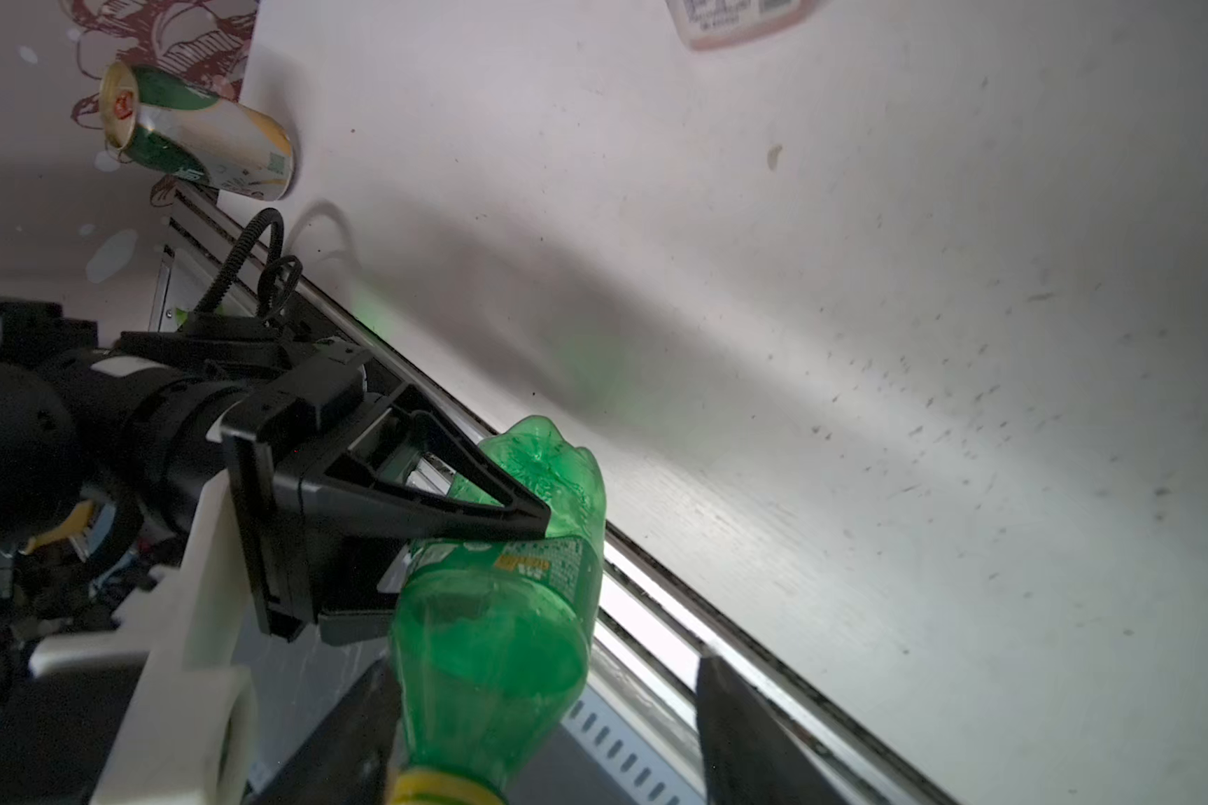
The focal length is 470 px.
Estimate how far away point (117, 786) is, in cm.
9.5
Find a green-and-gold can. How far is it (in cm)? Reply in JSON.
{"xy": [200, 131], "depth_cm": 34.4}
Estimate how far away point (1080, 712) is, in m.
0.210
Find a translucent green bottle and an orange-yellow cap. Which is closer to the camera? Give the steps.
Translucent green bottle: pixel (499, 639), depth ~ 13.2 cm
Orange-yellow cap: pixel (444, 803), depth ~ 10.7 cm
Depths: 10.7 < 13.2
Closer: orange-yellow cap
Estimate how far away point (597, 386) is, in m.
0.304
